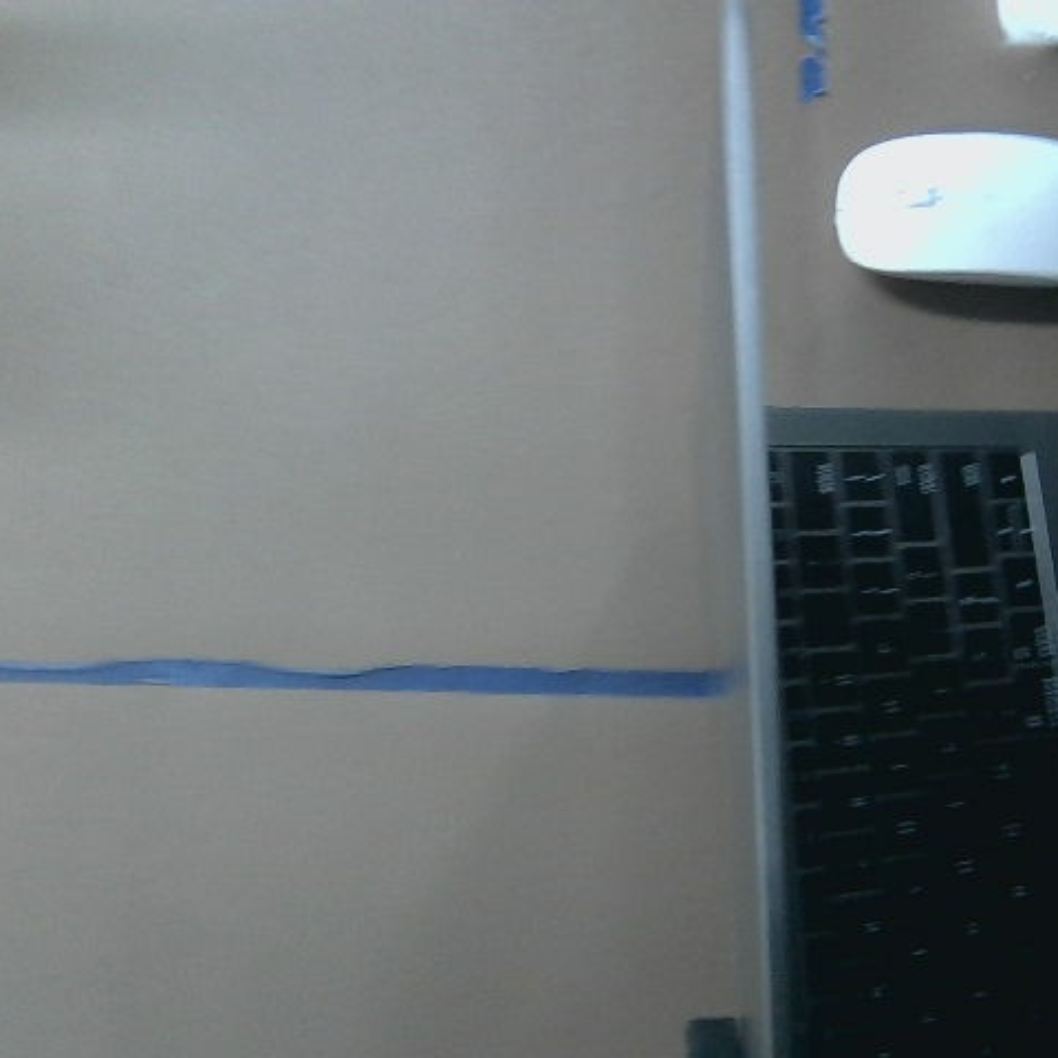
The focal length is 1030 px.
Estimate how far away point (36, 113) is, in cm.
39.1
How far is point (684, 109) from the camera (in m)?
0.410
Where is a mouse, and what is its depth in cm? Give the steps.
Location: (948, 208)
Endpoints: (983, 133), (983, 283)
Span in the image = 283 - 133 = 150 px
Real span: about 5.8 cm
Depth = focal length * real span / span in the image = 1030 * 5.8 / 150 = 39.8 cm
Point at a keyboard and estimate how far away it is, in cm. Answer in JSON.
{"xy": [933, 836], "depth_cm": 34.4}
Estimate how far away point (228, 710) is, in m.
0.356
